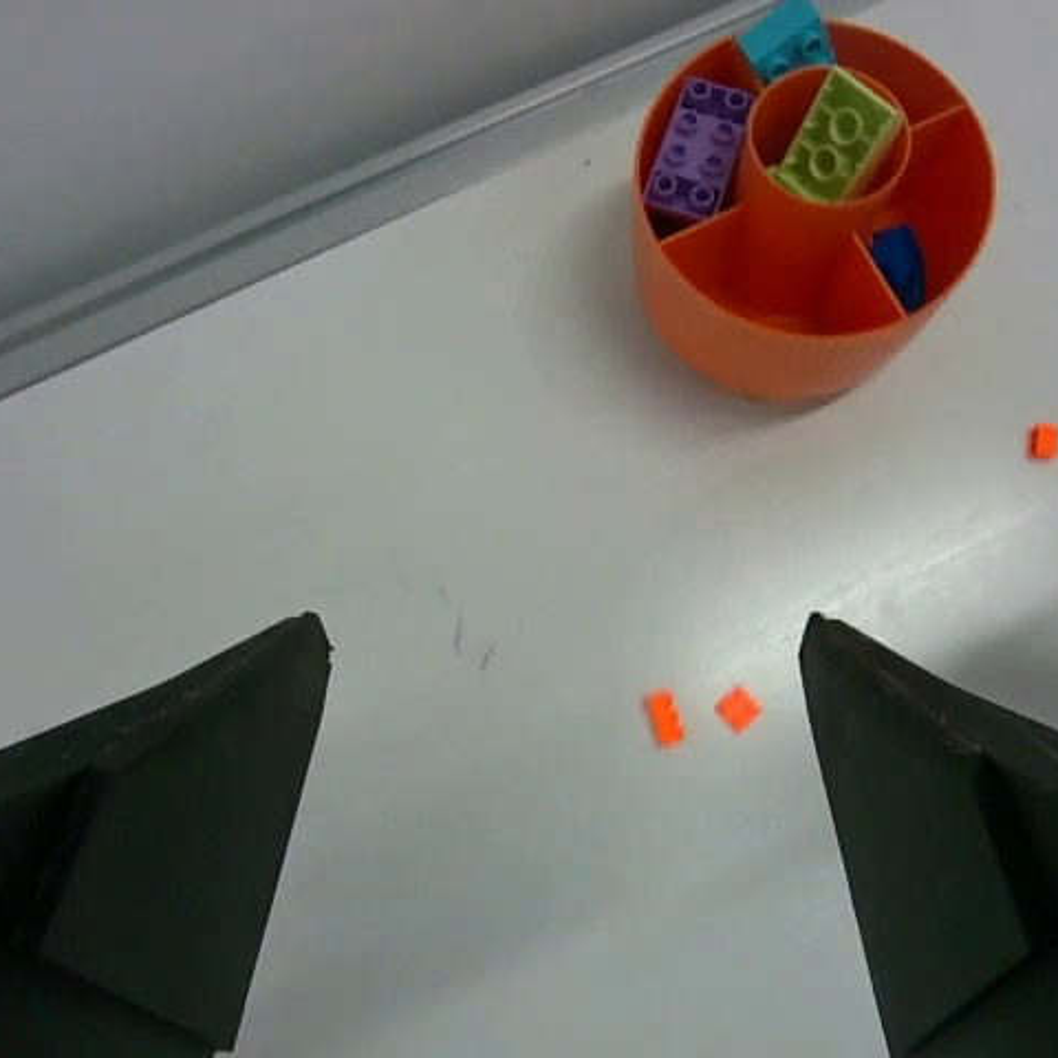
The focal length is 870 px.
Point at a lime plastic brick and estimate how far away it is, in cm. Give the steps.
Pixel: (836, 137)
Edge pixels: (803, 119), (876, 168)
Size in the image = √((876 - 803)² + (168 - 119)²) = 88 px
True size ≈ 3.6 cm
Depth = focal length × true size / size in the image = 870 × 3.6 / 88 = 35.6 cm
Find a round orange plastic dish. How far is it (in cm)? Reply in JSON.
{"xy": [768, 362], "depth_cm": 36.6}
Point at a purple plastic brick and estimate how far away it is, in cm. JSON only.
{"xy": [697, 146], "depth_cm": 36.0}
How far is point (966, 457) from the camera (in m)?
0.42
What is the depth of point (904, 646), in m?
0.41
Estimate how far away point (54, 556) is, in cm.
41.9
